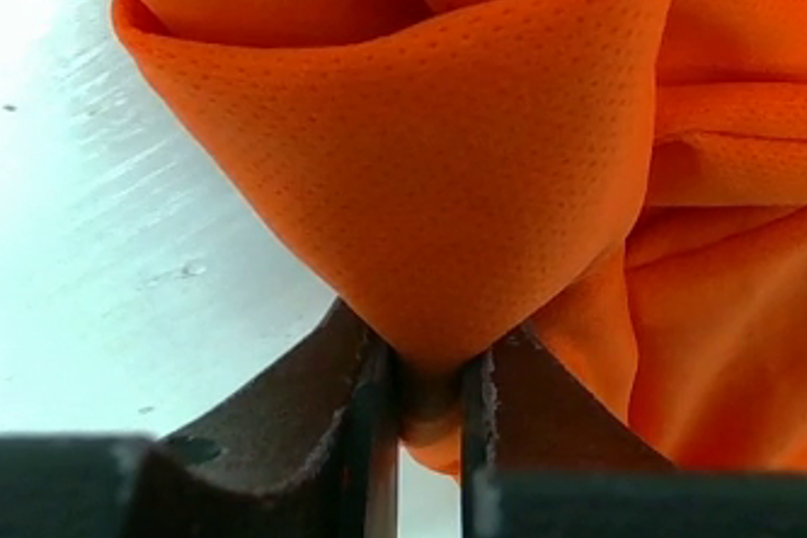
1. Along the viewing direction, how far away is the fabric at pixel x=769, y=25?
138 mm.
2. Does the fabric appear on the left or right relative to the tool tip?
Right.
